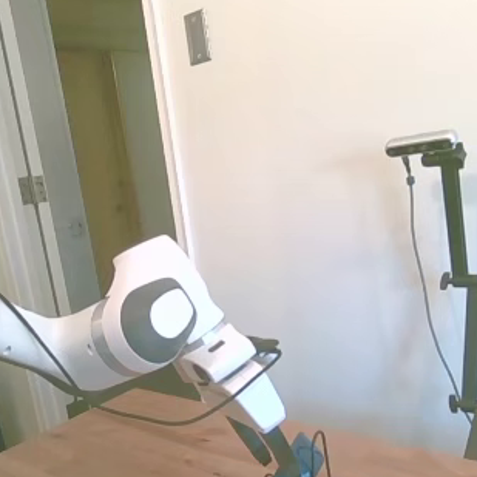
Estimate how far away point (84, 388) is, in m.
0.70
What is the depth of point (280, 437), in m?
0.74
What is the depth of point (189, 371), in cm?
72.6
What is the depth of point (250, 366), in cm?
69.2
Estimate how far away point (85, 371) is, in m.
0.67
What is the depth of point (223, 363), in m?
0.68
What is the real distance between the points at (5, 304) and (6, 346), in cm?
4.5
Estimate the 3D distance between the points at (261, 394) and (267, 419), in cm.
2.9
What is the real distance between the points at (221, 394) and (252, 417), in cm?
8.5
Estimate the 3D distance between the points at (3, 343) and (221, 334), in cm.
24.6
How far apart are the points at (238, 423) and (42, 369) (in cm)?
28.0
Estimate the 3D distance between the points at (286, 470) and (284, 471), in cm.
0.3
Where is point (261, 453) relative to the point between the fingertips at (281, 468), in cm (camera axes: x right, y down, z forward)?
-2.5, -1.3, 3.3
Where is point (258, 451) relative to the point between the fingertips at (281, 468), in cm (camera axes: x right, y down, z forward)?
-2.9, -1.6, 3.2
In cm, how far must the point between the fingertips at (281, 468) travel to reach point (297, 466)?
5.1
